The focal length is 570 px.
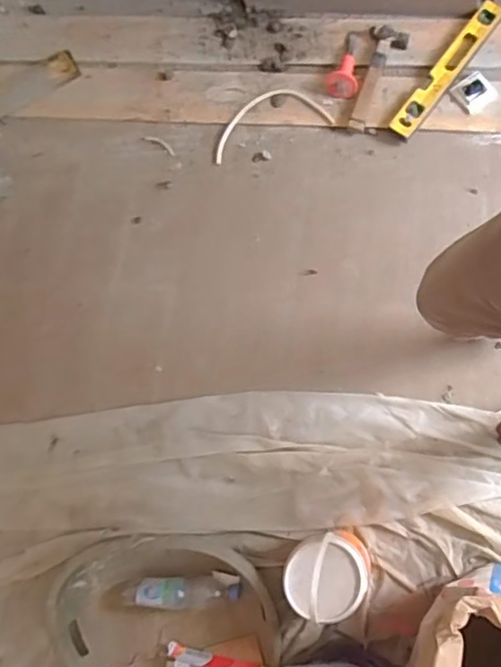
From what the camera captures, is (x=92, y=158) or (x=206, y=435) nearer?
(x=206, y=435)

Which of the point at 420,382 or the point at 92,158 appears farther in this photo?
the point at 92,158

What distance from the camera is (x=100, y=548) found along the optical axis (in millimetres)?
1206

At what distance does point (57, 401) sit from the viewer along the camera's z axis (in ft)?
4.823

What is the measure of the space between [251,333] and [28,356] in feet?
1.741

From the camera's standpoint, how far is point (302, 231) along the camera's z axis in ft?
4.691

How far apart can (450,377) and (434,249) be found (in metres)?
0.329

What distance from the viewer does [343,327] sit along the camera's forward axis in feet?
4.355

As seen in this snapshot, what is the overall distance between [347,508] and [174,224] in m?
0.813

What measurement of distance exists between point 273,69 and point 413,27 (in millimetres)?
377

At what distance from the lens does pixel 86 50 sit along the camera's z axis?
1688 millimetres

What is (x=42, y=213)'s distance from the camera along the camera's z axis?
1.621 m

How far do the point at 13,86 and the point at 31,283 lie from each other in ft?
1.811

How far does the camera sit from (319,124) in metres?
1.476

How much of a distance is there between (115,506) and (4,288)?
23.77 inches

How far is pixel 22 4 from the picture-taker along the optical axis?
178.8 cm

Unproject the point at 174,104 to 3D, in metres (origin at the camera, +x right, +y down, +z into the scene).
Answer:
(-0.152, -0.577, 1.595)

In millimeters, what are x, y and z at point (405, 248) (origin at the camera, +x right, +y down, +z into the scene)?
(397, -203, 1351)

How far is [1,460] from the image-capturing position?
147.2 centimetres

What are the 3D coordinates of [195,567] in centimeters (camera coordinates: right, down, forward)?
(-9.0, 50.2, 124.7)
